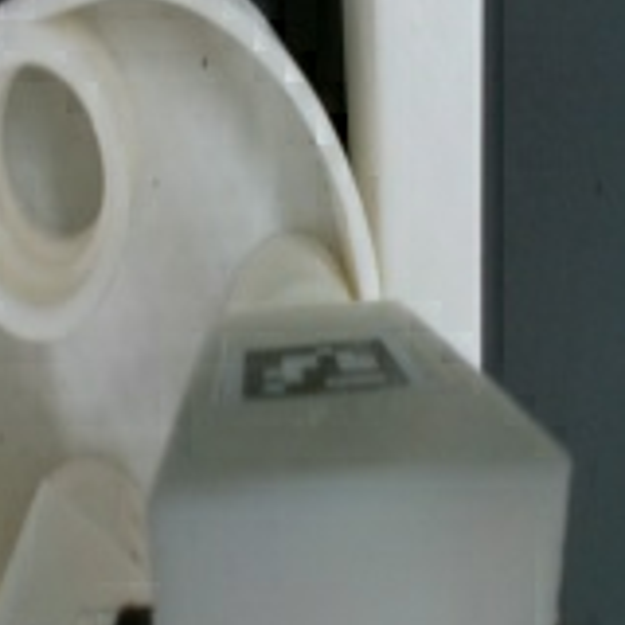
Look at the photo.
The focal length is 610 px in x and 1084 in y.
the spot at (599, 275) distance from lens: 7 in
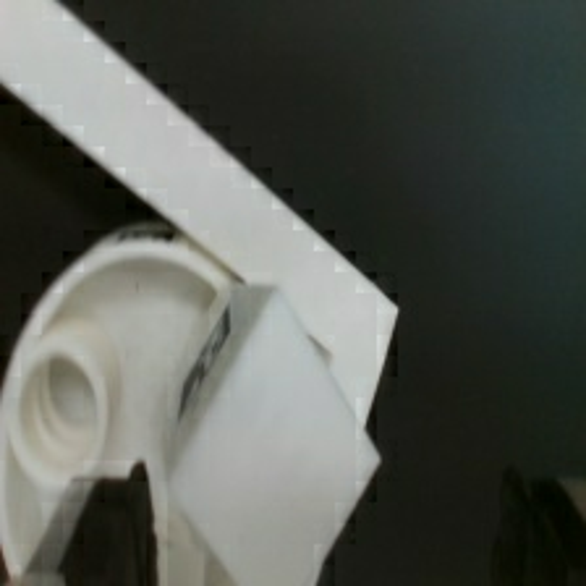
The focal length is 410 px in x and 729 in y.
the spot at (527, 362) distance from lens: 8 in
